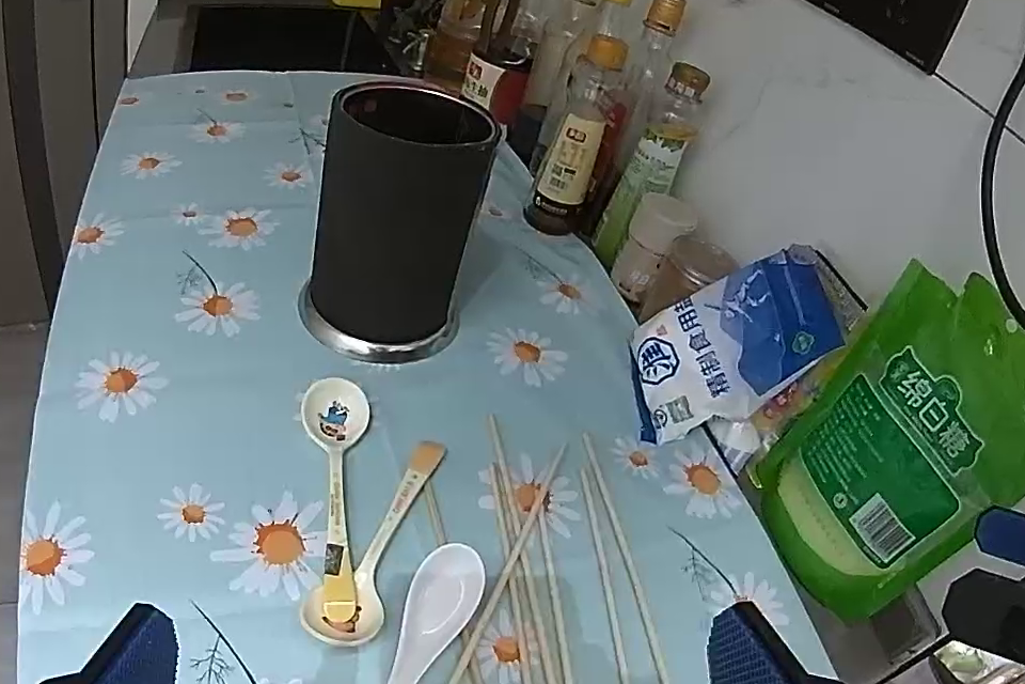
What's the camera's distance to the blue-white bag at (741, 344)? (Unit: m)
0.447
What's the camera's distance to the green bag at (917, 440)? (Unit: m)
0.331
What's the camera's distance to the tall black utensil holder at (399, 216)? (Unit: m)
0.378
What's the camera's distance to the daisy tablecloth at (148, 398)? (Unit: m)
0.391
